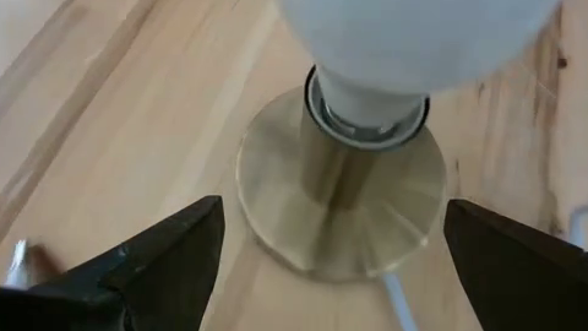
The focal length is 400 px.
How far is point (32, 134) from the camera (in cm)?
20.6
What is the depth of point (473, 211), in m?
0.094
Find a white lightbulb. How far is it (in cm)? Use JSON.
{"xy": [418, 0], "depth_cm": 6.5}
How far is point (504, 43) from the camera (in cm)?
7.2
